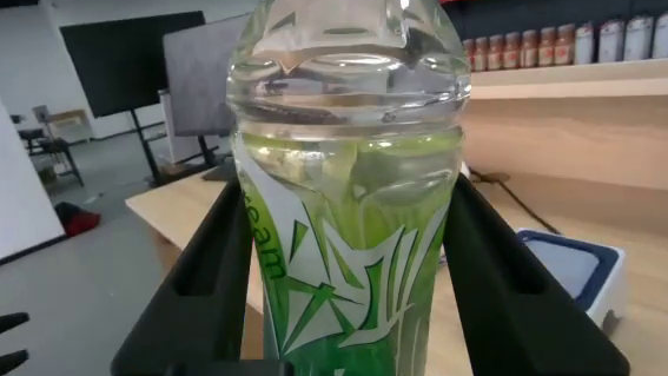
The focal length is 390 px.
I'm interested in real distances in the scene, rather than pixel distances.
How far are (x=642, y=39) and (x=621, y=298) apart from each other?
5.807ft

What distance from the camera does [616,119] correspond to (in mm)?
583

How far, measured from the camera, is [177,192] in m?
1.03

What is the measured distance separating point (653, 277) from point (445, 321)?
222mm

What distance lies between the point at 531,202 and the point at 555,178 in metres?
0.10

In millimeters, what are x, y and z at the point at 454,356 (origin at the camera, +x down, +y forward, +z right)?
(160, 365, 114)

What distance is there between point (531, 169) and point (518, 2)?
1717 mm

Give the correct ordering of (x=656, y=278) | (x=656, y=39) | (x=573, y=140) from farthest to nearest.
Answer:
(x=656, y=39) > (x=573, y=140) > (x=656, y=278)

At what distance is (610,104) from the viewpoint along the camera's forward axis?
0.58 m

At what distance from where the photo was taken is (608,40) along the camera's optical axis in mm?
1683

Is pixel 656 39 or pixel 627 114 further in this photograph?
pixel 656 39

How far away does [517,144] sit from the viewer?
2.358 ft

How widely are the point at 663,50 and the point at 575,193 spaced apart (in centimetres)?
146.7

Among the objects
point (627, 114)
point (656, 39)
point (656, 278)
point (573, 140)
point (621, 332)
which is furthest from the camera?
point (656, 39)

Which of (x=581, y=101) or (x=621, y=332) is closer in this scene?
(x=621, y=332)

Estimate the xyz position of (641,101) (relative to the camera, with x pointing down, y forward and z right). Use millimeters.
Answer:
(-120, 551, 428)

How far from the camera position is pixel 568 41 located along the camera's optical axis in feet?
5.83

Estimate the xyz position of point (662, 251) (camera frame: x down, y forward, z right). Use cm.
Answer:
(7.2, 44.7, 37.3)

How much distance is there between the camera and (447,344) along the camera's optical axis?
37.9cm

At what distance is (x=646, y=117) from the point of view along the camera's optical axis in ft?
1.82

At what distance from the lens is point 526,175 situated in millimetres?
717

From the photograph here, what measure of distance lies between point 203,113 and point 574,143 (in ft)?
3.03
